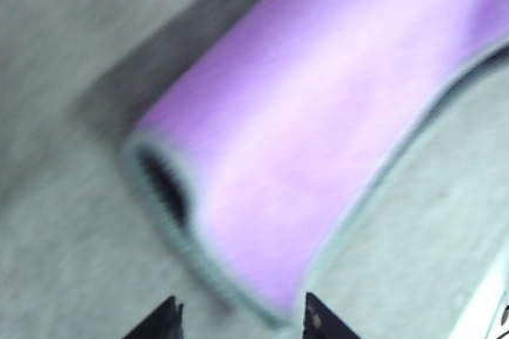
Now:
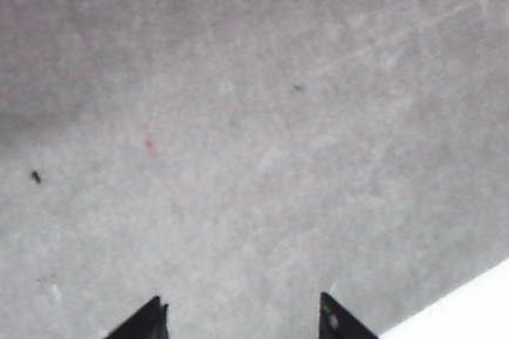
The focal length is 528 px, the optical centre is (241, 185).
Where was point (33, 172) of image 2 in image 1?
out of view
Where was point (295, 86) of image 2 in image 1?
out of view
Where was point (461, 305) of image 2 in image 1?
out of view
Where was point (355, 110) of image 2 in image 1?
out of view
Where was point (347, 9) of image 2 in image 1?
out of view
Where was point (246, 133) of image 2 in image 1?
out of view
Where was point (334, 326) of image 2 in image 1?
on the gripper
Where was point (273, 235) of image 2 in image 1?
out of view
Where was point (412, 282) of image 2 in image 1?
out of view
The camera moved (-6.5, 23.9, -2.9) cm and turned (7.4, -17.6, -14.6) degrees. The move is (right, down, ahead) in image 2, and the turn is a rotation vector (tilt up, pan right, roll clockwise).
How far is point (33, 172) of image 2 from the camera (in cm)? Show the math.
In image 1: out of view, so can't triangulate
Depth ≈ 19.6 cm
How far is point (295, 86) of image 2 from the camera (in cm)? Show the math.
In image 1: out of view, so can't triangulate
Depth ≈ 22.7 cm
